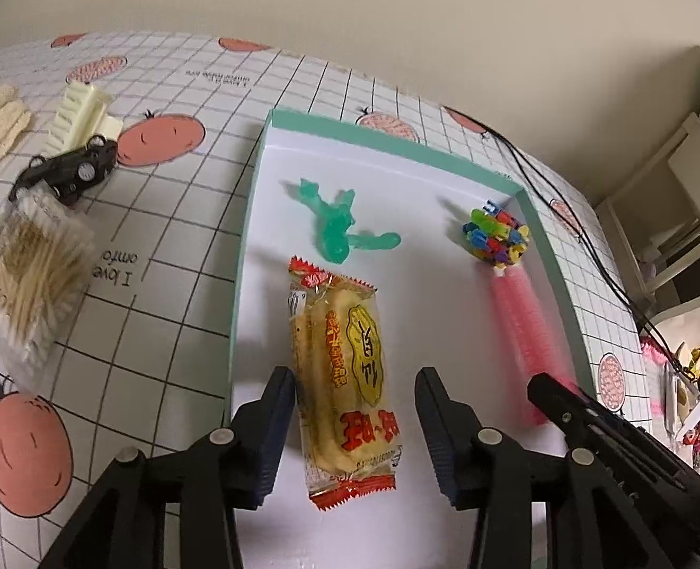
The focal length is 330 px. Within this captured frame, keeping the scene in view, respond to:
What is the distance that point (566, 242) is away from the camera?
31.6 centimetres

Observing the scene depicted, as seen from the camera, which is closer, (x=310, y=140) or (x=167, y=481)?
(x=167, y=481)

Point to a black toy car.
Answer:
[70, 172]

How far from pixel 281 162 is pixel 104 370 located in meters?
0.17

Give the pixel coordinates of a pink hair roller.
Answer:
(523, 320)

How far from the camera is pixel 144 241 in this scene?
0.15 meters

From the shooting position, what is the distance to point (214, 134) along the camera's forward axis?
0.21 meters

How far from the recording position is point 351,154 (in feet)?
0.75

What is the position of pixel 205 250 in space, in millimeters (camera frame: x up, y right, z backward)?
(19, -78, -163)

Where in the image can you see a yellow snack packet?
(349, 368)

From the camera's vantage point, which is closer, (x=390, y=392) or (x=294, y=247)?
(x=390, y=392)

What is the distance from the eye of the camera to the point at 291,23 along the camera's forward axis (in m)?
0.31

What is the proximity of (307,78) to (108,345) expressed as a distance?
11.94 inches

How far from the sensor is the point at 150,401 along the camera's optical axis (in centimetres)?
11.8

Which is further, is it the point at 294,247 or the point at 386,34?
the point at 386,34

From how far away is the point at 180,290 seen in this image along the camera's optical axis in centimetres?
14.8

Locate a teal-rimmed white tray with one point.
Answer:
(242,268)

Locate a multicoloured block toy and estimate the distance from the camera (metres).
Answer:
(494, 238), 0.213 metres

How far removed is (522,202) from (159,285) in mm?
291

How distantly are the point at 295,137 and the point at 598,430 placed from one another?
24.7 cm

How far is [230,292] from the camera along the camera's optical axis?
157mm

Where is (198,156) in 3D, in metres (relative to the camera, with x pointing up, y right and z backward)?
(0.087, -0.103, -0.192)
